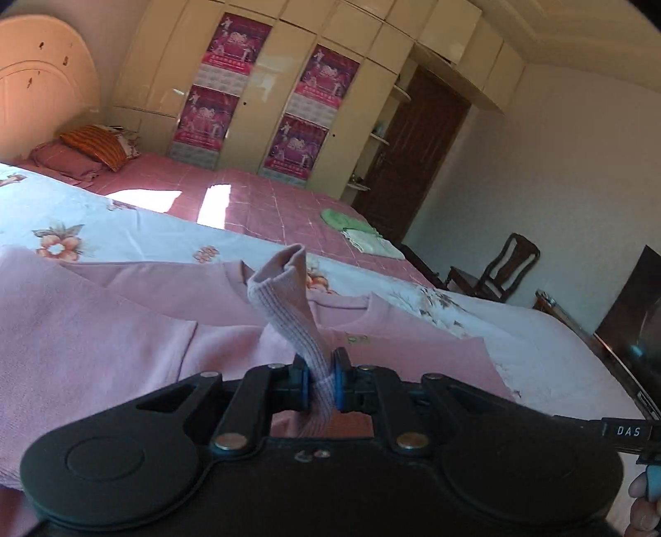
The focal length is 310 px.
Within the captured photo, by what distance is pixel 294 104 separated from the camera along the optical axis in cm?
207.1

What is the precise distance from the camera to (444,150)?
3.088 meters

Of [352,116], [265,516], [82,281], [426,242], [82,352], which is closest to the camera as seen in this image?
[265,516]

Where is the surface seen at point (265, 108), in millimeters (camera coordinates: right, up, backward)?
(-444, 1308, -2036)

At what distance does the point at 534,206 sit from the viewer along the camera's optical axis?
2.159 metres

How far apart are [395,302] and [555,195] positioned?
250.9 cm

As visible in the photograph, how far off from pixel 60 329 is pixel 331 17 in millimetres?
2564

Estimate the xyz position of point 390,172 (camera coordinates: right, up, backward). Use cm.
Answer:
(69.5, 117.0, -307.6)

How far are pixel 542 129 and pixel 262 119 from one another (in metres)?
2.485

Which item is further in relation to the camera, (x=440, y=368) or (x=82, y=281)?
(x=440, y=368)

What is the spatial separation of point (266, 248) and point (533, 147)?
2.926 m

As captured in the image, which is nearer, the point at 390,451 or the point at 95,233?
the point at 390,451

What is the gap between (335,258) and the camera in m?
1.162

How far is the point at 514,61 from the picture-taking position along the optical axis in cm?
213.0

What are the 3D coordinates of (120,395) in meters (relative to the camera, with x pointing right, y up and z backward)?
(-0.124, -0.068, -0.149)

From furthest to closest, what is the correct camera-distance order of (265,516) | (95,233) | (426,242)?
1. (426,242)
2. (95,233)
3. (265,516)

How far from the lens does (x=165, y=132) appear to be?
6.195ft

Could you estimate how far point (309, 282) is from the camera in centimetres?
37.3

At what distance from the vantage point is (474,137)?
9.347ft

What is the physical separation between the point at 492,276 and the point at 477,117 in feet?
6.004

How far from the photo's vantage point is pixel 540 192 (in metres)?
2.109

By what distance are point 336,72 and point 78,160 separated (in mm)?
1898

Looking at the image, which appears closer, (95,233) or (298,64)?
(95,233)
